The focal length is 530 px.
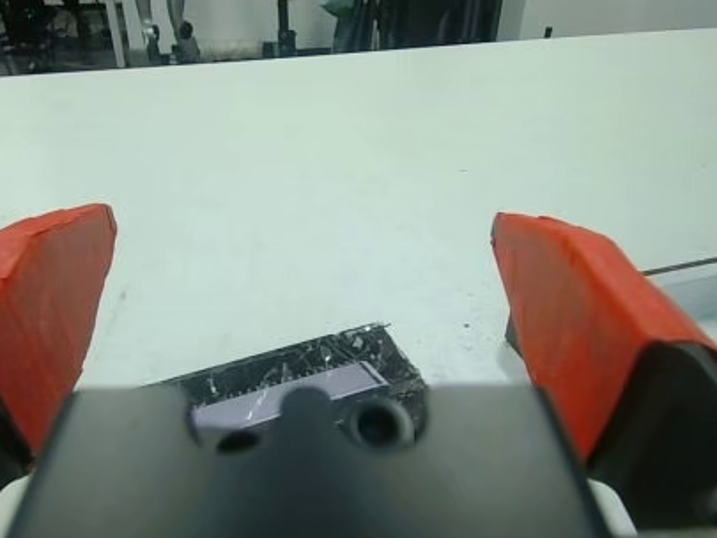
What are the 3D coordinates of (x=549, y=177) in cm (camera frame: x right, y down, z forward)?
(13.0, -6.2, 37.9)

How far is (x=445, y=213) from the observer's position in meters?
0.33

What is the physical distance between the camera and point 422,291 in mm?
263

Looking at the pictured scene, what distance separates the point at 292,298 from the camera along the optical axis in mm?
252

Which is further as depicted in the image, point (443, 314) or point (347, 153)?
point (347, 153)

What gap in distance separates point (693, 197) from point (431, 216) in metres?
0.18

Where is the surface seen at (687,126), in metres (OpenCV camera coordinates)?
(0.279, -0.121, 0.482)

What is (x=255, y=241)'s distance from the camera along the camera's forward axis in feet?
0.95

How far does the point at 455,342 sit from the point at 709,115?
422mm

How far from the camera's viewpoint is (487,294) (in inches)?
10.42

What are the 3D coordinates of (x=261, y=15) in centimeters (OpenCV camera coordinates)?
(-52.9, -138.1, 285.9)

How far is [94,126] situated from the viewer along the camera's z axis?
42.8 cm

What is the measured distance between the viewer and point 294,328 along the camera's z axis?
234 millimetres

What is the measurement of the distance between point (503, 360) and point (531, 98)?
374 mm

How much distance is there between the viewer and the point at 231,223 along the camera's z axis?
304 mm

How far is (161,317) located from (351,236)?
0.12m

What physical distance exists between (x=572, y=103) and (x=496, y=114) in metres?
0.09

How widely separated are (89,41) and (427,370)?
3237mm

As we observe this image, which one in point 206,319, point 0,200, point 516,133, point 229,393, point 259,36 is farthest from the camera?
point 259,36

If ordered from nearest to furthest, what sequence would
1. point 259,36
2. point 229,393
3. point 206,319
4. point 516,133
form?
point 229,393 → point 206,319 → point 516,133 → point 259,36

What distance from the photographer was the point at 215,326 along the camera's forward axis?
9.13 inches

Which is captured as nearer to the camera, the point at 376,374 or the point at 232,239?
the point at 376,374

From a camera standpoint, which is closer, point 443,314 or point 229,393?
point 229,393
